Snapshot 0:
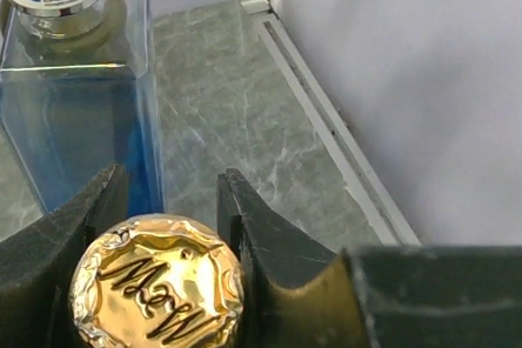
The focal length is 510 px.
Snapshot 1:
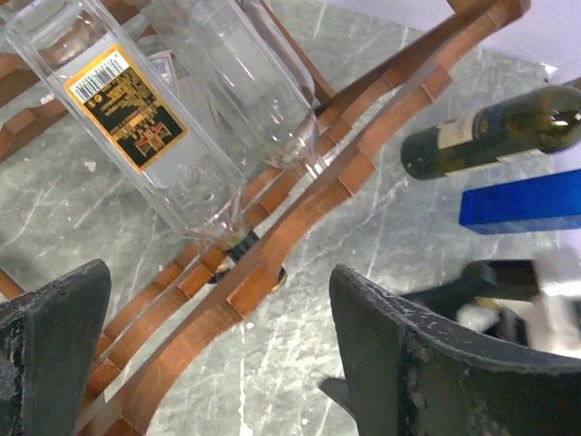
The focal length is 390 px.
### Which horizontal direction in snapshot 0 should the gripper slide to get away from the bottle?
right

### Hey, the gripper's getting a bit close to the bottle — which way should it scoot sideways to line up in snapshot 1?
right

